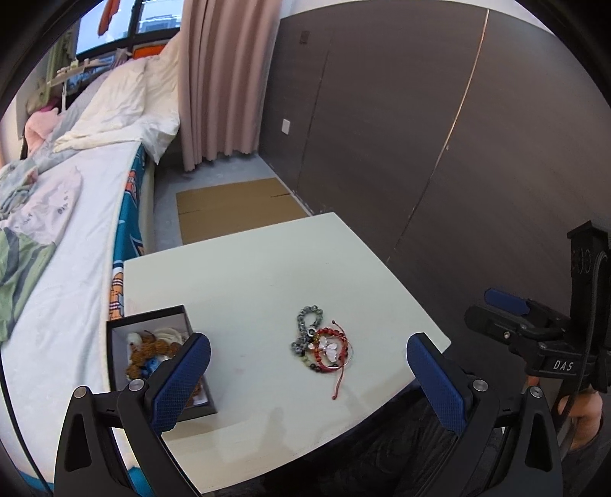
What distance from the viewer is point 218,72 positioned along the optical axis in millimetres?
1017

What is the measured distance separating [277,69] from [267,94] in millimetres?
231

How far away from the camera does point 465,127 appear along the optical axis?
1.511ft

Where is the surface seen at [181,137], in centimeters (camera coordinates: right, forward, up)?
(-75.8, 112.0, 77.3)

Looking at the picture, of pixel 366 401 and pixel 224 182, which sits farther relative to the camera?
pixel 224 182

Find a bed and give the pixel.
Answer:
(69, 229)

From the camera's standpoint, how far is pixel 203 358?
9.7 centimetres

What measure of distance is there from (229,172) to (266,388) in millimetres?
1551

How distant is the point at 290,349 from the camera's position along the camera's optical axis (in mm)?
287

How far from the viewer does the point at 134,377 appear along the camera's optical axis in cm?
18.2

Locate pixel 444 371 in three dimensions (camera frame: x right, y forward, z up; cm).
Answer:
(5.2, 7.1, -4.0)

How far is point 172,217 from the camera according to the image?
1.076 metres

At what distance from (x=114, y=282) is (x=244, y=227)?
857 millimetres

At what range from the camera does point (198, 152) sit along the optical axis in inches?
52.75

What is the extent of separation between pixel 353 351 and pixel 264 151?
5.607 ft

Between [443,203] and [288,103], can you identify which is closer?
[443,203]

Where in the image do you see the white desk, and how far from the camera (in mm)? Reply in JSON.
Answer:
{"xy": [248, 268], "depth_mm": 366}

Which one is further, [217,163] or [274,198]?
[217,163]

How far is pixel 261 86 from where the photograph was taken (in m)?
1.271

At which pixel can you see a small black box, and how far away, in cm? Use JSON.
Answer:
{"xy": [153, 344], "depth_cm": 21.7}
